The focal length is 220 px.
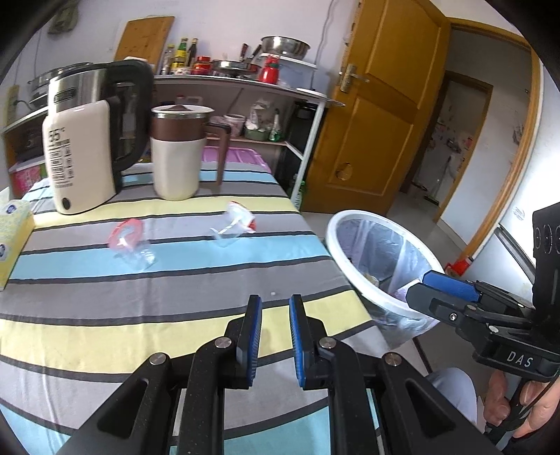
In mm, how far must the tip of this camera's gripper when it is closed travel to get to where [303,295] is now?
92

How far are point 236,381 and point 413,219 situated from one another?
236.1 centimetres

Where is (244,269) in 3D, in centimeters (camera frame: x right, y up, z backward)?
(-3.5, -2.7, -22.6)

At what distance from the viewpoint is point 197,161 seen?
277mm

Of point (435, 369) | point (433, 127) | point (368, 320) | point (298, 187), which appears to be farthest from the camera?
point (433, 127)

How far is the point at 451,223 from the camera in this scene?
1.888 metres

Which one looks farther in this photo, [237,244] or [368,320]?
[237,244]

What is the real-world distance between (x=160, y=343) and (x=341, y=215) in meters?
0.331

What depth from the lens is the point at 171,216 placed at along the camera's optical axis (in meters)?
0.264

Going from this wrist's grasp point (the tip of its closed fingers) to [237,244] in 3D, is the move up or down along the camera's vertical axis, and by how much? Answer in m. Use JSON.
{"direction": "up", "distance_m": 0.035}

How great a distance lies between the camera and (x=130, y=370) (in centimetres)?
11.4

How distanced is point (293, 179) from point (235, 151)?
0.372 meters

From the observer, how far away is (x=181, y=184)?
0.281m

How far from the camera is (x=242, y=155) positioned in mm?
1036

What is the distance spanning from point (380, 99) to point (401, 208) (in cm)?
142.0

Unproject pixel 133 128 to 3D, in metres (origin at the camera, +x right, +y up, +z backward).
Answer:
(-0.226, 0.182, -0.245)

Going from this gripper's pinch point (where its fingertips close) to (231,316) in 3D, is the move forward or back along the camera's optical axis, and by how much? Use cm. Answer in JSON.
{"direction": "forward", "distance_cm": 4.9}

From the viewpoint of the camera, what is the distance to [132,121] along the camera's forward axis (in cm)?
23.6

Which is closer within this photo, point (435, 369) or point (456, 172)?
point (435, 369)

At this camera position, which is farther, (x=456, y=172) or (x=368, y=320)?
(x=456, y=172)

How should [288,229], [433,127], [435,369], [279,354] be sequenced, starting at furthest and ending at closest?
1. [433,127]
2. [435,369]
3. [288,229]
4. [279,354]

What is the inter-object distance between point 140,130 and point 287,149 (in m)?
1.124

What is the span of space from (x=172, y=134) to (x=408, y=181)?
310.2 cm

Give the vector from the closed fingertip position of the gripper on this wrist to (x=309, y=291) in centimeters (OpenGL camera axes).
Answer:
(3.4, -1.5, -9.3)

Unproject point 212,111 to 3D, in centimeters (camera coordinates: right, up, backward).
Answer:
(-8.8, 18.0, -24.0)

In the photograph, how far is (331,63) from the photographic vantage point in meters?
1.013

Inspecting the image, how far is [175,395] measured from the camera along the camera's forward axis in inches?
2.27
